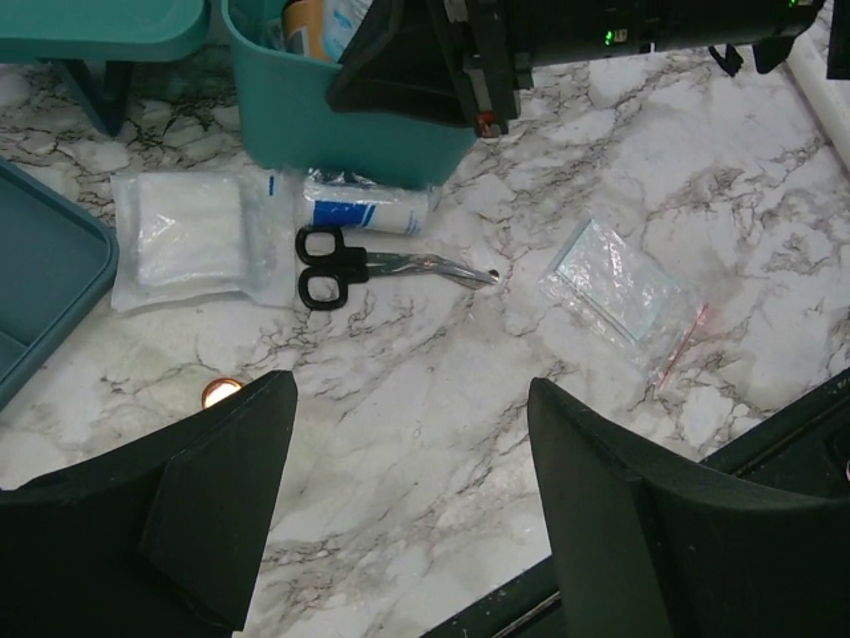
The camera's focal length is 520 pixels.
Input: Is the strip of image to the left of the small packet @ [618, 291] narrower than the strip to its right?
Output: no
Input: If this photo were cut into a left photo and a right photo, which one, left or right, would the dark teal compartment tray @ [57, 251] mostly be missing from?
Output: right
